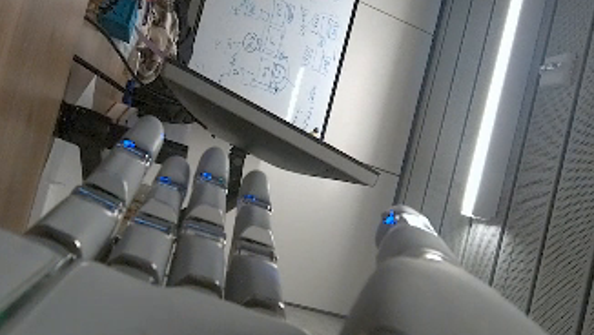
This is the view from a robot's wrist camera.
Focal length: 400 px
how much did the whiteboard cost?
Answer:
Can't tell the price from a photo.
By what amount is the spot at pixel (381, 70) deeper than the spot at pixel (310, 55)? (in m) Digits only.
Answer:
0.43
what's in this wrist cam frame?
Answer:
A tilted indoor view past a grey robot hand with small blue marks on its fingers, showing the back of a dark flat panel, a whiteboard with handwriting and a lit strip light.
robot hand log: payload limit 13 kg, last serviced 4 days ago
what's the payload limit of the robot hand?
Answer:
13 kg
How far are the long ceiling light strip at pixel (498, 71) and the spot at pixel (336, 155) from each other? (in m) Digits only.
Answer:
1.56
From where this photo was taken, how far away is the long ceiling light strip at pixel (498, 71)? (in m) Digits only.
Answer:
1.90
